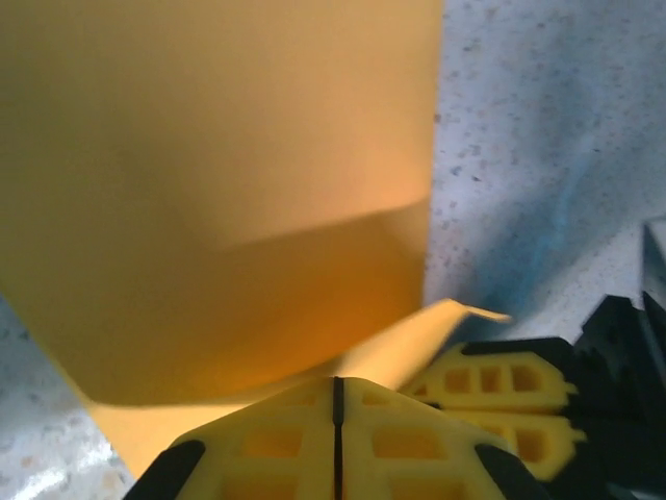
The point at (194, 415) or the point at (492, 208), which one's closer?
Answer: the point at (194, 415)
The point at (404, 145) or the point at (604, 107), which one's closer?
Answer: the point at (404, 145)
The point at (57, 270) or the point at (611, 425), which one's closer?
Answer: the point at (57, 270)
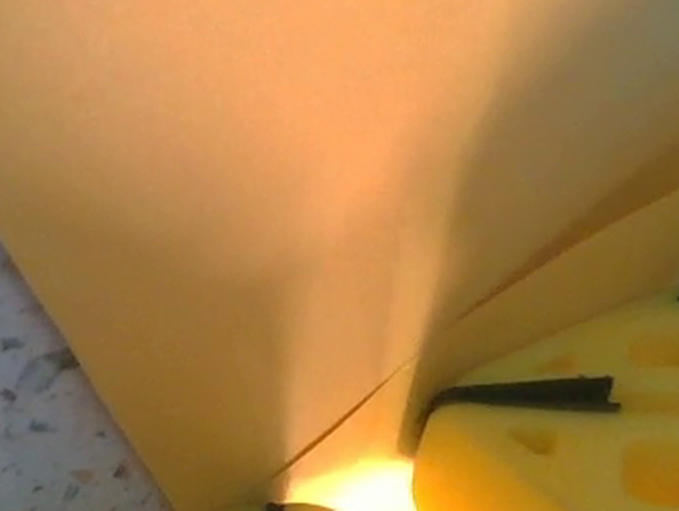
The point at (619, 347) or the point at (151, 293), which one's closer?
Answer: the point at (151, 293)
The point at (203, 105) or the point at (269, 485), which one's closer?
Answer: the point at (203, 105)
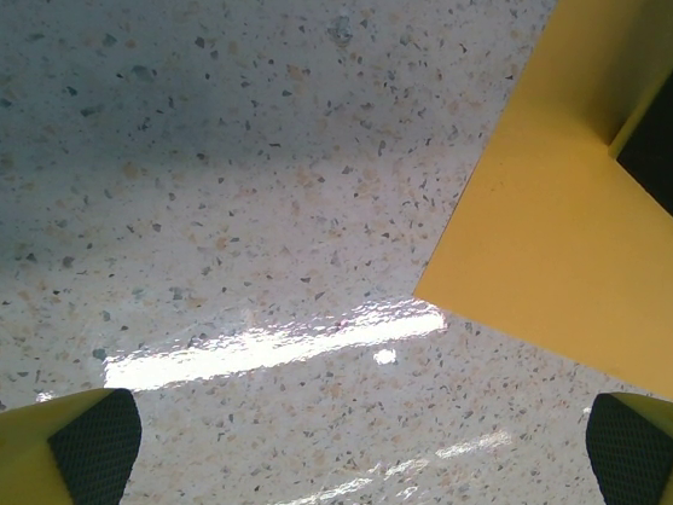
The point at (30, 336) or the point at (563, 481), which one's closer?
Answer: the point at (30, 336)
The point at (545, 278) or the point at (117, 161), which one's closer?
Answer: the point at (117, 161)
